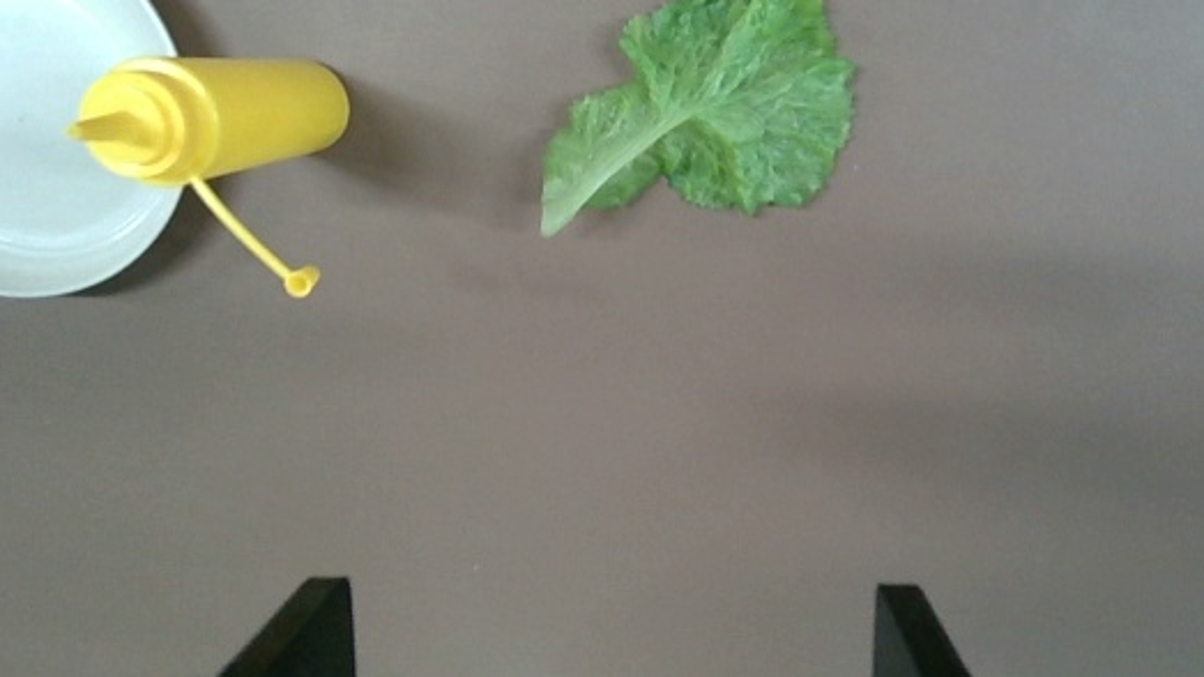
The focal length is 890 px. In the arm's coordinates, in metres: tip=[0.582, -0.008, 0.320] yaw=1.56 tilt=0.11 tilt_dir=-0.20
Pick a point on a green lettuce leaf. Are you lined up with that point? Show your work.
Green lettuce leaf: pixel (707, 104)
Spot straight below the gripper: (665, 259)
Error right in the image ≈ 0.023 m
Error up in the image ≈ 0.082 m
Image right, in the arm's axes = (cos(yaw), sin(yaw)) = (cos(1.56), sin(1.56)) = (0.011, 1.000)
Image up, in the arm's axes = (-sin(yaw), cos(yaw)) = (-1.000, 0.011)
Move = error right * image right + error up * image up = 0.023 * (0.011, 1.000) + 0.082 * (-1.000, 0.011) = (-0.082, 0.024) m
Goal = tip + move = (0.582, -0.008) + (-0.082, 0.024) = (0.500, 0.016) m
Length of the move = sqrt((-0.082)^2 + 0.024^2) = 0.085 m
Lined up (within 0.02 m)? 0.085 >= 0.02, so no
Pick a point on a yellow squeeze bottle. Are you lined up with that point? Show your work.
Yellow squeeze bottle: pixel (226, 116)
Spot straight below the gripper: (665, 259)
Error right in the image ≈ -0.161 m
Error up in the image ≈ 0.083 m
Image right, in the arm's axes = (cos(yaw), sin(yaw)) = (cos(1.56), sin(1.56)) = (0.011, 1.000)
Image up, in the arm's axes = (-sin(yaw), cos(yaw)) = (-1.000, 0.011)
Move = error right * image right + error up * image up = -0.161 * (0.011, 1.000) + 0.083 * (-1.000, 0.011) = (-0.085, -0.160) m
Goal = tip + move = (0.582, -0.008) + (-0.085, -0.160) = (0.497, -0.168) m
Length of the move = sqrt((-0.085)^2 + (-0.160)^2) = 0.181 m
Lined up (within 0.02 m)? 0.181 >= 0.02, so no
